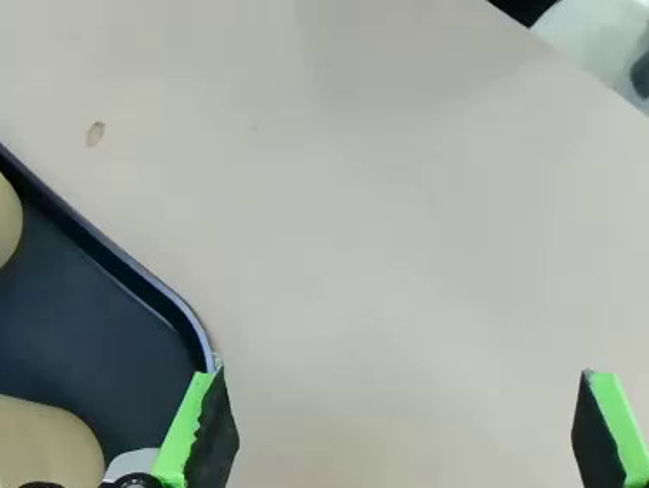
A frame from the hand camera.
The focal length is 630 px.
In terms of distance to the camera, between pixel x=436, y=42 and pixel x=648, y=30 the larger belongs to pixel x=648, y=30.
Pixel x=250, y=329 sits 34.3 cm from the camera.
The image puts pixel x=342, y=339 at a depth of 34.4 cm.
The z-distance from the camera to pixel x=561, y=362 is 34.7 cm.
From pixel x=648, y=30 to pixel x=250, y=329 it is 154.8 cm.
